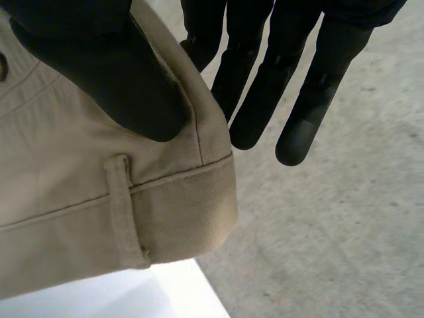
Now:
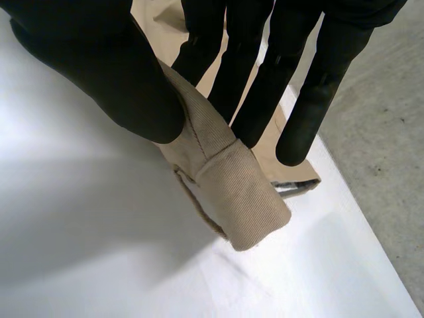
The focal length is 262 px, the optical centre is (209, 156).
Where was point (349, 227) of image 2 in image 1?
[173, 292]
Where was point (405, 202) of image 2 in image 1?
[231, 255]
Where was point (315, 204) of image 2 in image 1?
[121, 279]
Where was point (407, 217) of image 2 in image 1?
[234, 269]
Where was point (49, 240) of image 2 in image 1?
out of view
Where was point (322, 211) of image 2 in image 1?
[132, 283]
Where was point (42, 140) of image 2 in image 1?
out of view
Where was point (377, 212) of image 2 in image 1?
[213, 269]
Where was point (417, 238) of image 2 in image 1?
[244, 287]
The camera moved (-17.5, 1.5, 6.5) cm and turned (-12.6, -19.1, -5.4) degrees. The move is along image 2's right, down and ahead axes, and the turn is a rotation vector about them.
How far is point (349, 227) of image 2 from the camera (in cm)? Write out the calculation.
Match in image 1: (173, 292)
Lens distortion: small
Without the rotation = (173, 292) rotated by (12.6, 19.1, 5.4) degrees = (252, 226)
Disparity in x = 252 - 349 = -97 px
Pixels from centre = 252 - 209 = 43 px
Depth = (focal length · move right - pixels from centre · move ahead) / disparity = (262 · (-17.5) - 43 · 6.5) / (-97) = (-4585 - 279.5) / (-97) = -4864.5 / (-97) = 50.1 cm
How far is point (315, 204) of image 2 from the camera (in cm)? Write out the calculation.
Match in image 1: (121, 279)
Lens distortion: small
Without the rotation = (121, 279) rotated by (12.6, 19.1, 5.4) degrees = (207, 206)
Disparity in x = 207 - 315 = -108 px
Pixels from centre = 207 - 209 = -2 px
Depth = (focal length · move right - pixels from centre · move ahead) / disparity = (262 · (-17.5) - (-2) · 6.5) / (-108) = (-4585 - (-13)) / (-108) = -4572 / (-108) = 42.3 cm
